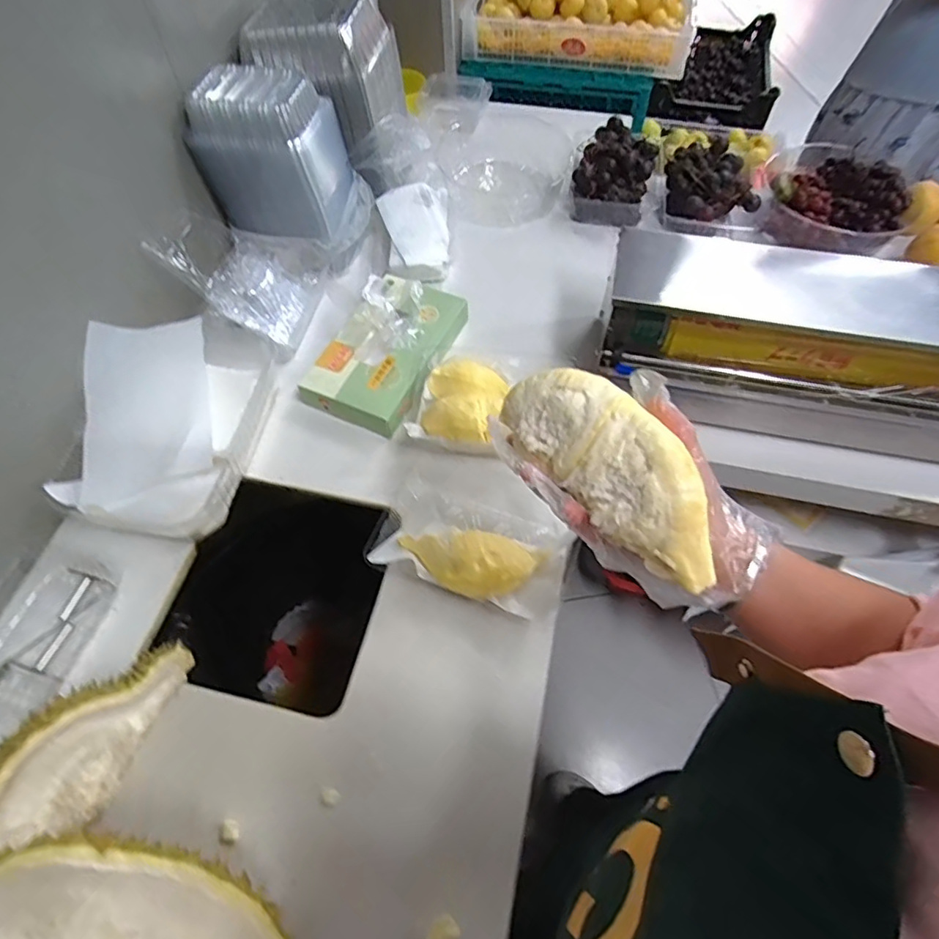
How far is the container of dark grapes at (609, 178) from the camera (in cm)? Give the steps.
Edge pixels: (618, 117), (586, 223)
Actual size ≈ 19.4 cm
Size in the image = √((618 - 586)² + (223 - 117)²) = 111 px
Focal length ≈ 540 px
Depth = focal length × actual size / size in the image = 540 × 19.4 / 111 = 94.4 cm
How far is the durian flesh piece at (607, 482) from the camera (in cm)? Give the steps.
Edge pixels: (506, 394), (716, 581)
Actual size ≈ 19.1 cm
Size in the image = √((716 - 506)² + (581 - 394)²) = 281 px
Depth = focal length × actual size / size in the image = 540 × 19.1 / 281 = 36.7 cm
